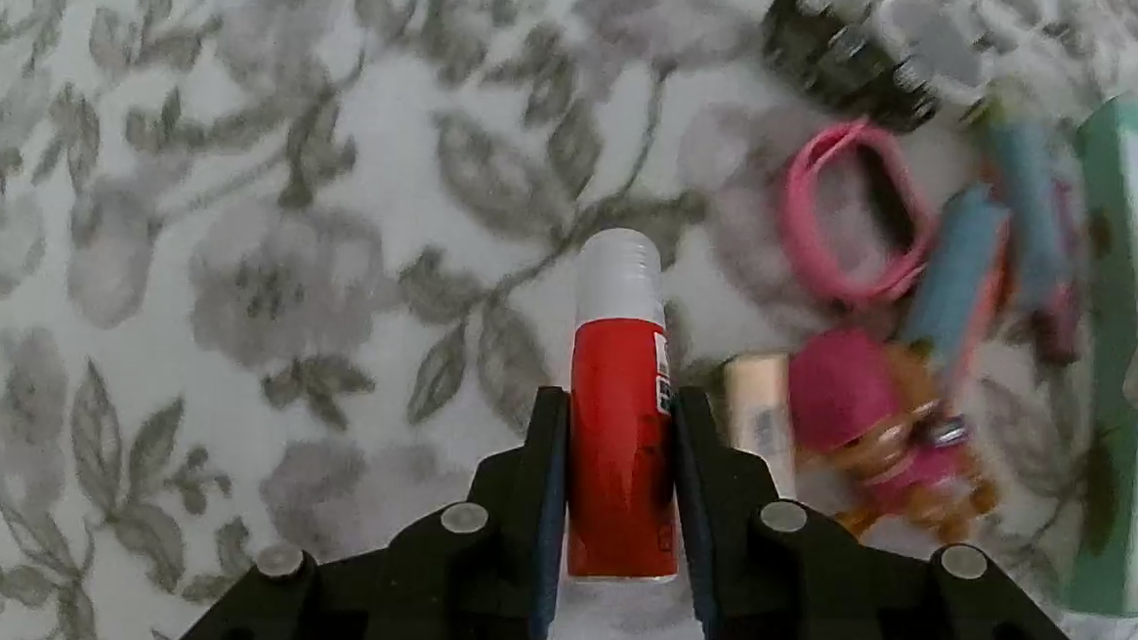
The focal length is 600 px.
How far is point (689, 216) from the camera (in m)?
0.189
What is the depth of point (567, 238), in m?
0.182
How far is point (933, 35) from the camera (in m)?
0.212
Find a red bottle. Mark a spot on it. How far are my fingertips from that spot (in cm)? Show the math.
Where the fingertips would meet: pixel (613, 408), depth ≈ 13.1 cm
Red bottle: pixel (618, 459), depth ≈ 10.0 cm
Forward = object depth − fingertip depth = 10.0 − 13.1 = -3.1 cm
Right of the fingertips ≈ 0.1 cm
Down from the fingertips ≈ 0.1 cm
Straight-line distance = √(forward² + right² + down²) = √((-3.1)² + 0.1² + 0.1²) = 3.1 cm
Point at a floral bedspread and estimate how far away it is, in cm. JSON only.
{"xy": [228, 168], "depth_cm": 17.7}
